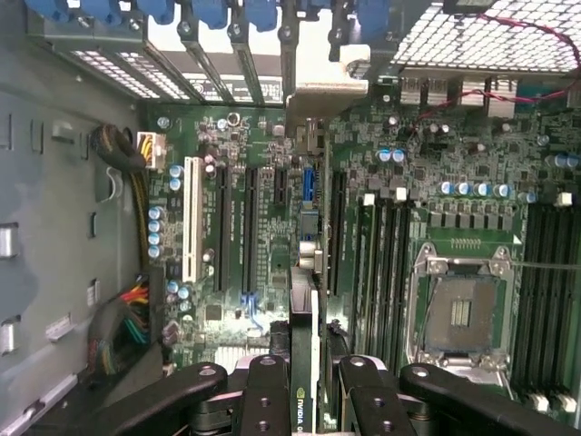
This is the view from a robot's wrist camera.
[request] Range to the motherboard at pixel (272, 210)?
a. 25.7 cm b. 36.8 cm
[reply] a
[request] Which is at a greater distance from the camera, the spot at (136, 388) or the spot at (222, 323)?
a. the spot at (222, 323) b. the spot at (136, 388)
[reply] a
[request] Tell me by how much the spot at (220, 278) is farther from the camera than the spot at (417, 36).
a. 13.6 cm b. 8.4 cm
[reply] b
